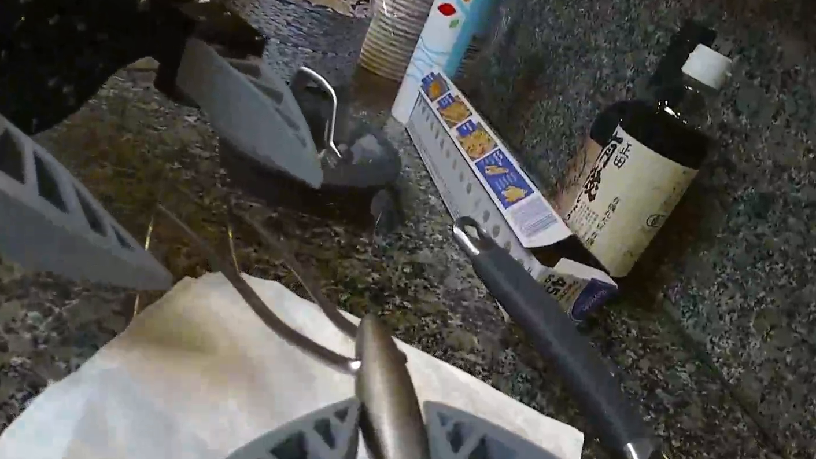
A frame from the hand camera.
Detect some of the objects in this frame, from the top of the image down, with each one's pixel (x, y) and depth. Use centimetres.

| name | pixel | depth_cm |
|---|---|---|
| dark sauce bottle | [638, 158] | 39.0 |
| blue white cardboard box | [477, 176] | 43.3 |

